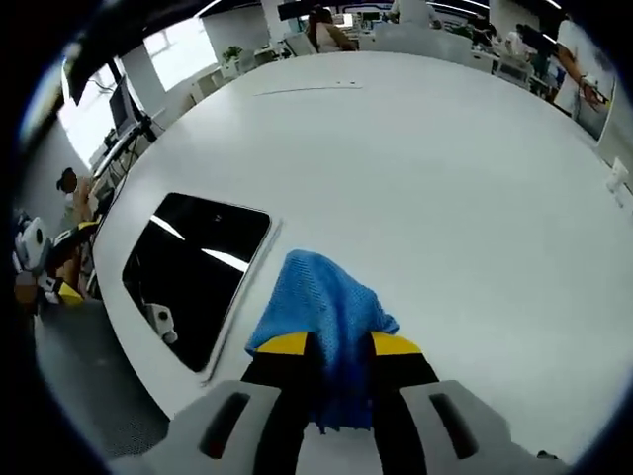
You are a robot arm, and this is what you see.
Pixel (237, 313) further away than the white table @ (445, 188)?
Nope

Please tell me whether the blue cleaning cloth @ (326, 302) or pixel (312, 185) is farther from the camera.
Pixel (312, 185)

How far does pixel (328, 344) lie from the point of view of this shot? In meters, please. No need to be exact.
0.10 meters

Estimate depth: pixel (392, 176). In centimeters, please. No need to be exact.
19 centimeters

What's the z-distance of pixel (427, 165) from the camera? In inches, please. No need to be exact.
8 inches

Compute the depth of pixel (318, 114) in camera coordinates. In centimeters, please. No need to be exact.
29 centimeters

